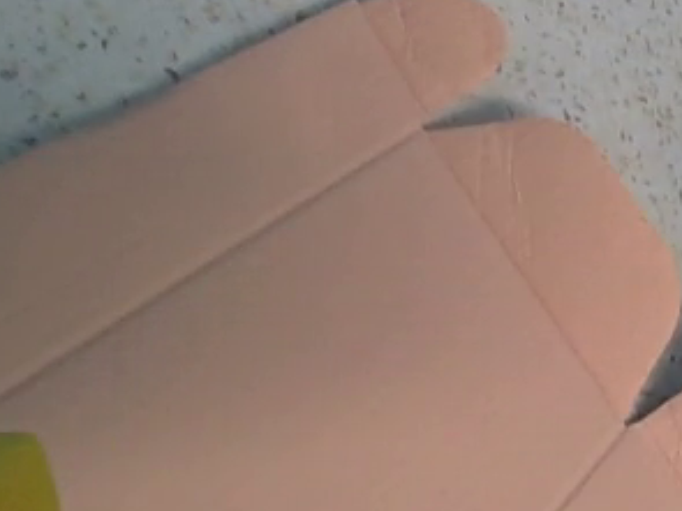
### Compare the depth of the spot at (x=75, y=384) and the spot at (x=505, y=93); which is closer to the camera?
the spot at (x=75, y=384)

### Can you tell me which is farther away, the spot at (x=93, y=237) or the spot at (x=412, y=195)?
the spot at (x=412, y=195)

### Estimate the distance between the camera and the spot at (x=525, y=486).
about 23.4 centimeters

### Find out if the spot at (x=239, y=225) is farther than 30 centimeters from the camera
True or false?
false

